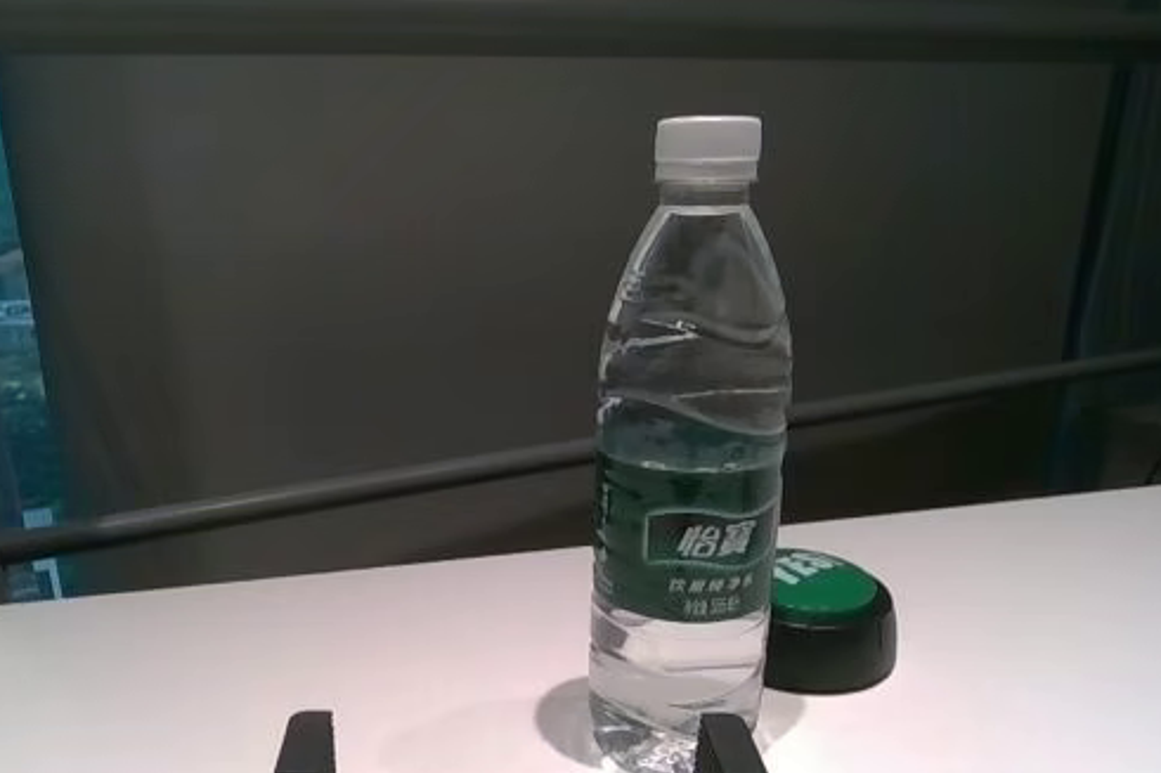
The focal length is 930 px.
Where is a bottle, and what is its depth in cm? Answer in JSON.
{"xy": [693, 395], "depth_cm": 28.5}
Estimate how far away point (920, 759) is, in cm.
34.7
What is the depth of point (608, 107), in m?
0.919
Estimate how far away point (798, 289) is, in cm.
105.8
